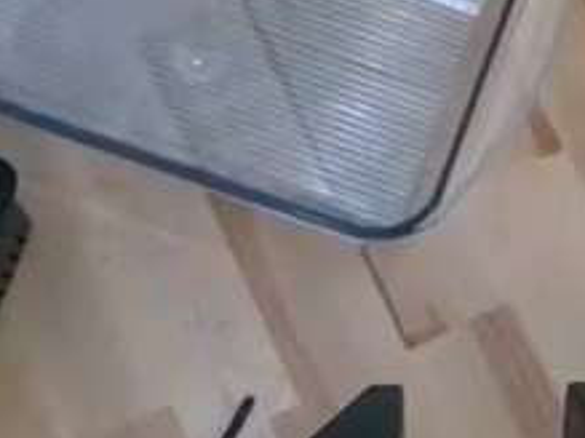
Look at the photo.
- In this picture, how far from the camera is the point at x=490, y=412? Round it.
- Around 0.31 meters.
- The point at x=236, y=12: less than 0.2 meters from camera? True or false?
- false
- Given 0.63 meters, is the point at x=169, y=225 nearer the camera than that? True or false?
- true
- Camera distance of the point at x=121, y=329? Round it.
- Roughly 0.34 meters.
- Could you tell me how far apart the point at x=169, y=225 and the point at x=353, y=49 really are? Round it.
- approx 0.10 meters
- Tell me the distance between the camera and the point at x=353, y=49. Round it.
- Close to 0.35 meters.
- Depth reading at the point at x=426, y=247? Round it.
- 0.33 meters.
